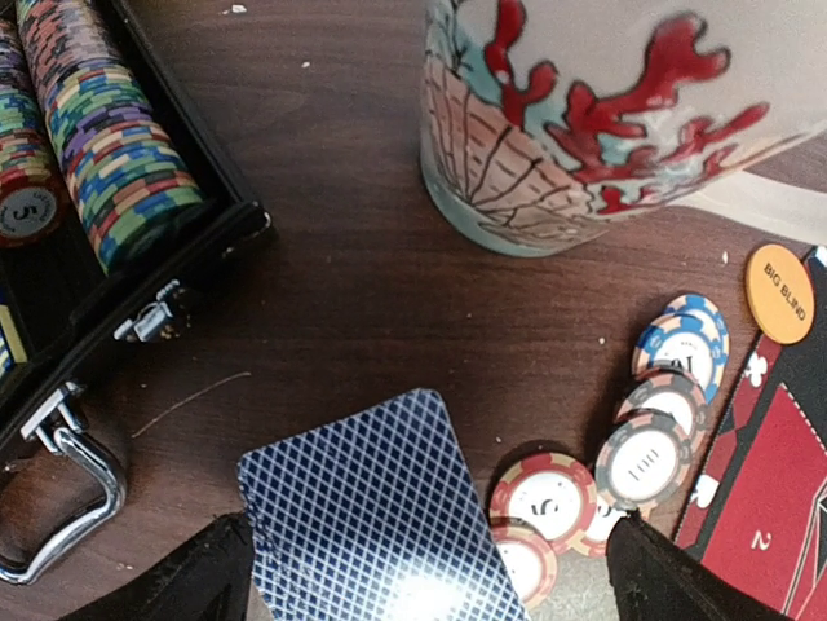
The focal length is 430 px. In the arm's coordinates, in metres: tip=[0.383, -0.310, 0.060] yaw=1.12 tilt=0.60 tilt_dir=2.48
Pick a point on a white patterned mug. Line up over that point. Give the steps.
White patterned mug: pixel (578, 115)
Where the gripper would land: (422, 524)
Offset right in the picture ≈ 0.017 m
Offset up in the picture ≈ 0.077 m
Picture right, in the arm's axes = (cos(yaw), sin(yaw)) = (cos(1.12), sin(1.12)) = (0.436, 0.900)
Picture up, in the arm's axes = (-sin(yaw), cos(yaw)) = (-0.900, 0.436)
Move = offset right · picture right + offset up · picture up = 0.017 · (0.436, 0.900) + 0.077 · (-0.900, 0.436) = (-0.062, 0.049) m
New position = tip + move = (0.383, -0.310) + (-0.062, 0.049) = (0.321, -0.261) m
Distance to move = √((-0.062)² + 0.049²) = 0.079 m
Lined up to begin with (within 0.02 m)? 0.079 ≥ 0.02, so no
